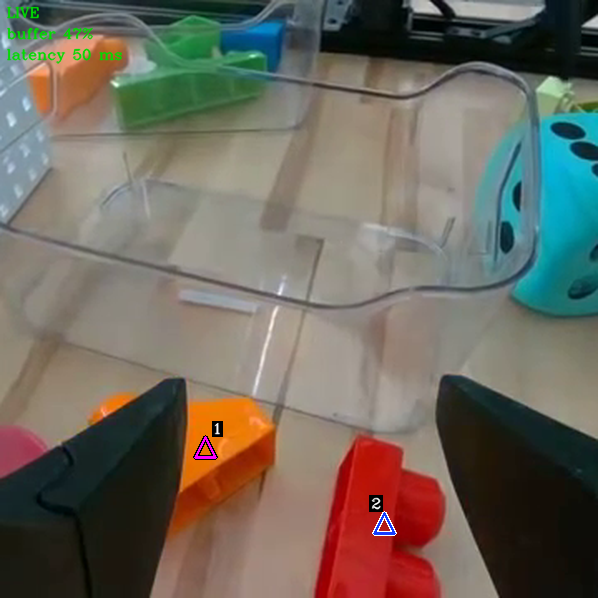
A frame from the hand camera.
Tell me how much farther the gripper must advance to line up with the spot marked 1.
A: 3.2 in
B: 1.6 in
A
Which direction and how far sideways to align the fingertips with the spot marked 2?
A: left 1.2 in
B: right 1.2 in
B
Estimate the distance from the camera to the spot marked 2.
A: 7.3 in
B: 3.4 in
A
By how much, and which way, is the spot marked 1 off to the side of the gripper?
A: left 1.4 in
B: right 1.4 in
A
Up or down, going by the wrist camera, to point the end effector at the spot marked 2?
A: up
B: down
B
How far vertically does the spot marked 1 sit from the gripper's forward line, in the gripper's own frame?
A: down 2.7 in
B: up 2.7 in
A
